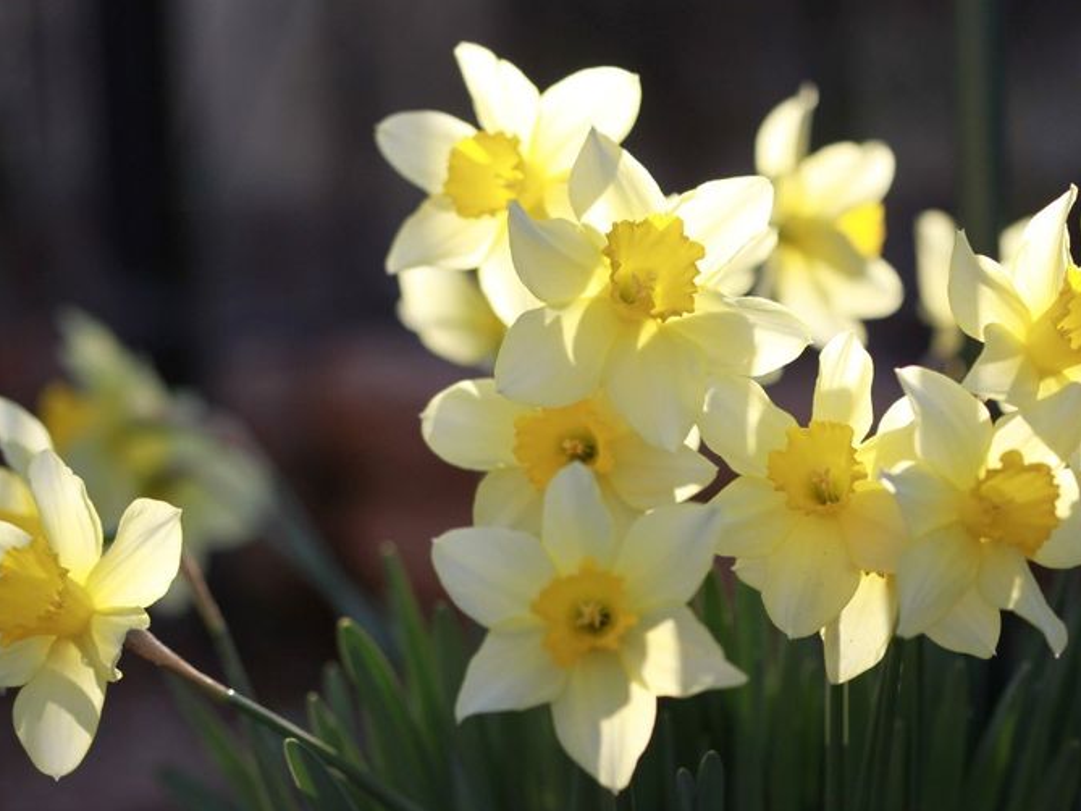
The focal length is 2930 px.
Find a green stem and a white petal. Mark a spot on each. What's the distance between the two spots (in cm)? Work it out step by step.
Green stem: at (353, 777), depth ~ 72.2 cm
White petal: at (603, 719), depth ~ 67.4 cm
Gap in the image plane ~ 6.3 cm
Depth gap = 72.2 - 67.4 = 4.8 cm
Total distance = sqrt(gap in the image plane**2 + depth gap**2) = sqrt(6.3**2 + 4.8**2) = 7.9 cm
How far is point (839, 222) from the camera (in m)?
0.877
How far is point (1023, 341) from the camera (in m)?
0.709
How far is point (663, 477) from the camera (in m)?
0.701
